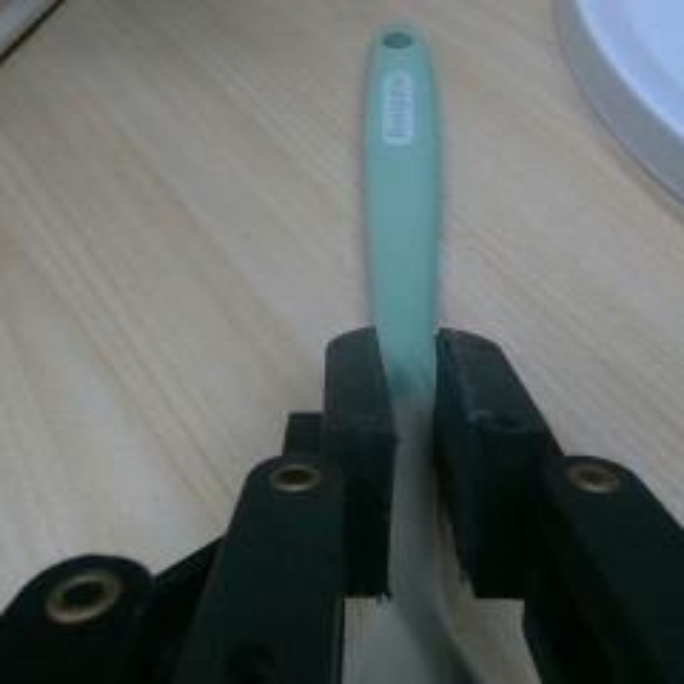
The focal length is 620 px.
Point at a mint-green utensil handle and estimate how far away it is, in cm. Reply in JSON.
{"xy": [397, 106], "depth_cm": 13.3}
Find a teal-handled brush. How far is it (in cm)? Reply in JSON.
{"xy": [406, 648], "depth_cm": 8.1}
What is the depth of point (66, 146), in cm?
15.4
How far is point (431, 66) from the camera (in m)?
0.153
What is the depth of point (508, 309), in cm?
12.5
